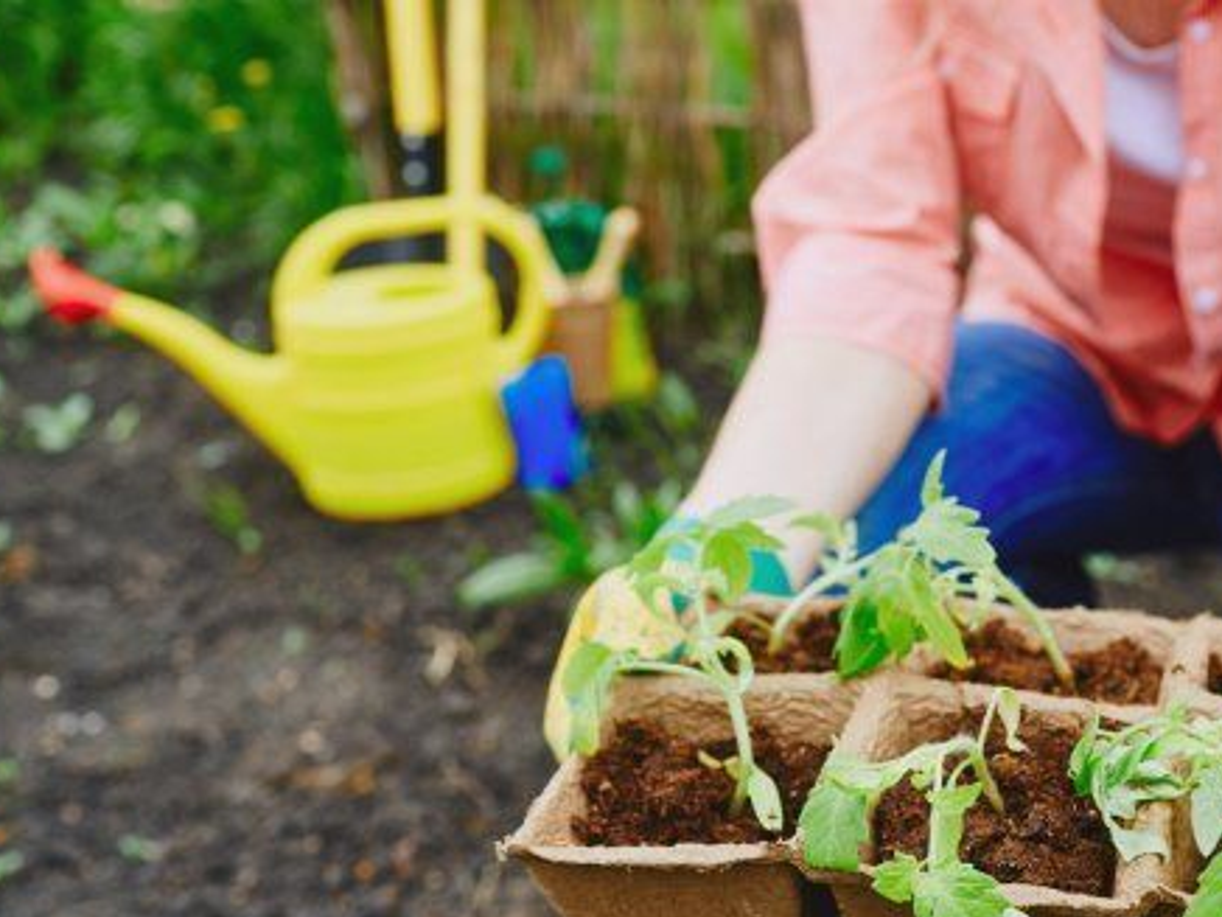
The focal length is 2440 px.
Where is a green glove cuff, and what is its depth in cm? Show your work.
Location: (760, 565)
Endpoints: (671, 517), (791, 587)
Span in pixels = sqrt((791 - 671)^2 + (587 - 517)^2) = 139 px
True span ≈ 5.7 cm
Depth = focal length * true span / span in pixels = 2440 * 5.7 / 139 = 100.1 cm
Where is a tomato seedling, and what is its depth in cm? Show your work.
Location: (704, 643)
Endpoints: (710, 514), (732, 811)
Span in pixels = sqrt((732 - 710)^2 + (811 - 514)^2) = 298 px
True span ≈ 10.5 cm
Depth = focal length * true span / span in pixels = 2440 * 10.5 / 298 = 86.0 cm
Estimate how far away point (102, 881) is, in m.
1.421
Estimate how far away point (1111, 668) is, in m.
0.922
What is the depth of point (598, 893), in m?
0.844
